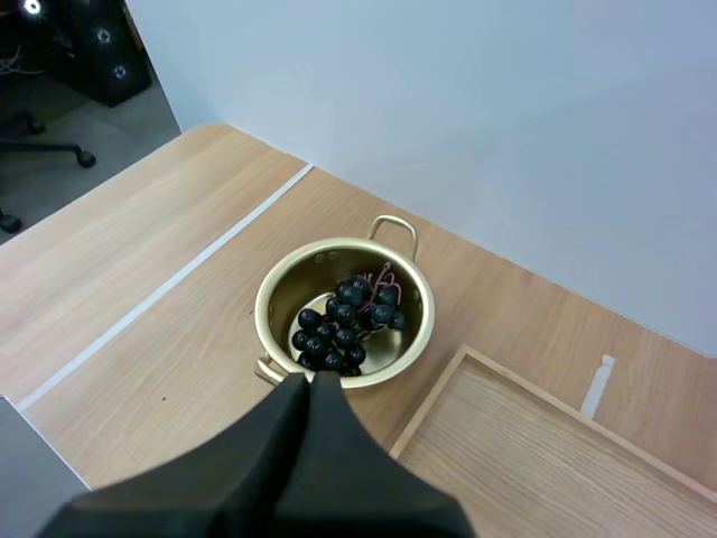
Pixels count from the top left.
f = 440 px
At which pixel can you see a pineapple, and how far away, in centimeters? I can't see the pineapple here.
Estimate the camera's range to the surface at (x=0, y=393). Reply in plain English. Relative to the camera, the surface at (x=0, y=393) sits at a depth of 42 cm.
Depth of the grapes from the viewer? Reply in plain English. From the viewpoint of this photo, the grapes is 40 cm away.
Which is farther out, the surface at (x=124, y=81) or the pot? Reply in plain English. Ranking the surface at (x=124, y=81) and the pot by depth, the farther comes out as the surface at (x=124, y=81).
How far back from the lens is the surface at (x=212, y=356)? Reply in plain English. In camera coordinates, the surface at (x=212, y=356) has a depth of 45 cm.
